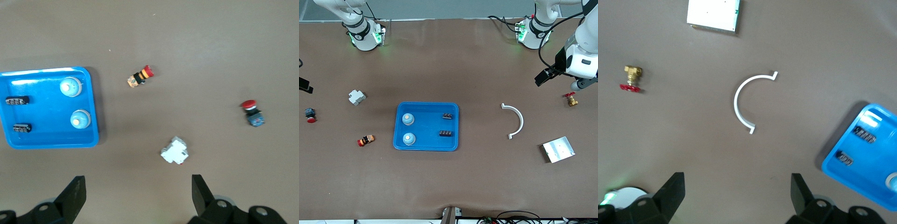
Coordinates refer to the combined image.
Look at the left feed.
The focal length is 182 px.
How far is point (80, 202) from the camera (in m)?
0.14
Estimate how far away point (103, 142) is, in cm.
62.6
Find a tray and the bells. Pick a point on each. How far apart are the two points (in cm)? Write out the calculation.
Tray: pixel (51, 139), depth ≈ 63.3 cm
Bells: pixel (71, 87), depth ≈ 54.8 cm
Offset across the image ≈ 20.3 cm
Depth offset = 63.3 - 54.8 = 8.5 cm
Distance = √(offset across the image² + depth offset²) = √(20.3² + 8.5²) = 22.0 cm
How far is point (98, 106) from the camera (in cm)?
59.7
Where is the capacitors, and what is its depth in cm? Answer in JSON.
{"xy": [14, 100], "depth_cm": 58.0}
